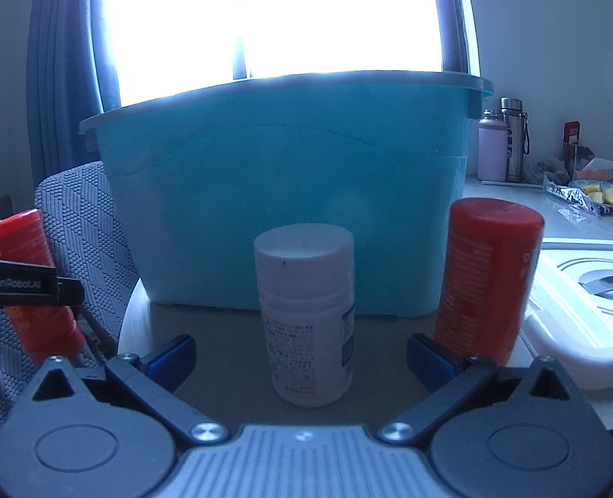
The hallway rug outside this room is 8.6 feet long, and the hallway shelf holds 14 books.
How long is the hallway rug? The hallway rug is 8.6 feet long.
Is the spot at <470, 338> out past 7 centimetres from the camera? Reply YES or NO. YES.
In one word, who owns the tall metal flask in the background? Unknown
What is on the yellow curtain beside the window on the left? The curtain on the left is blue, not yellow, and nothing is clearly visible on it.
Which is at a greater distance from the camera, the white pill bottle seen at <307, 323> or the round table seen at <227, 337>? The round table.
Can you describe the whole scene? A white bottle and a red cylindrical container stand in front of a big teal bin, with a bright window behind it. A patterned chair and another red object are on the left, and a counter with various items is on the right. The gripper's two fingers are open at the bottom of the view.
